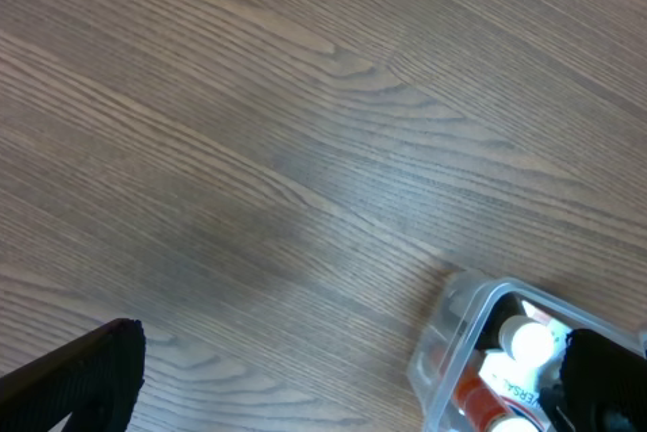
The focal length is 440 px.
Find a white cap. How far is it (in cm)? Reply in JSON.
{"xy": [527, 337], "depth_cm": 28.5}
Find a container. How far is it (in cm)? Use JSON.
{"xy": [463, 289], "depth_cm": 39.8}
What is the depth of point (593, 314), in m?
0.417
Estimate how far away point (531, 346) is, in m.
0.286
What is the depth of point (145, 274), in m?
0.362
